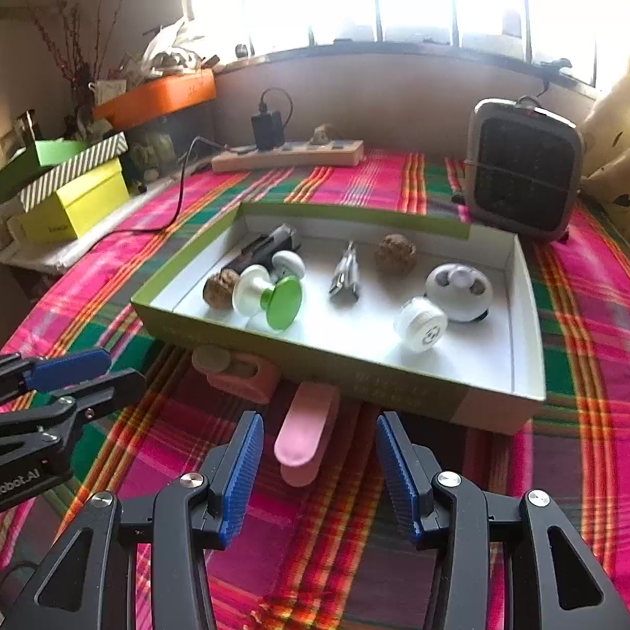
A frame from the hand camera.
The true width of the pink case at [300, 446] is 2.1 centimeters.
The maximum extent of the pink case at [300, 446] is roughly 4.8 centimeters.
Comparing how far the walnut at [218, 290] and the pink case at [300, 446] are from the camera, the farther is the walnut.
In this image, the depth of the power strip at [339, 152] is roughly 40.0 centimeters.
